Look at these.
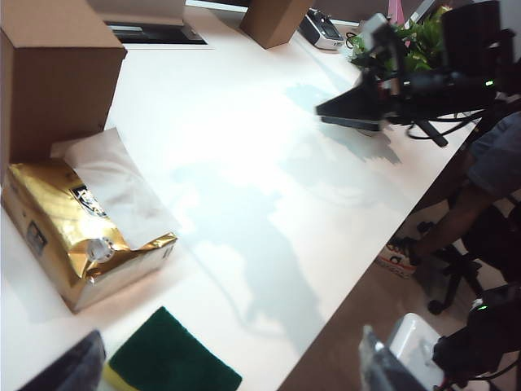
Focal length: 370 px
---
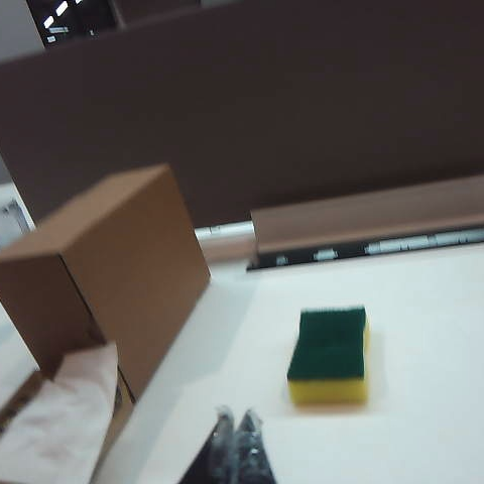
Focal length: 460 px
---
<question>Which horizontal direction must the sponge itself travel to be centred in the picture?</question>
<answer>Left.</answer>
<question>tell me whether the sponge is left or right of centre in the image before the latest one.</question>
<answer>Left.</answer>
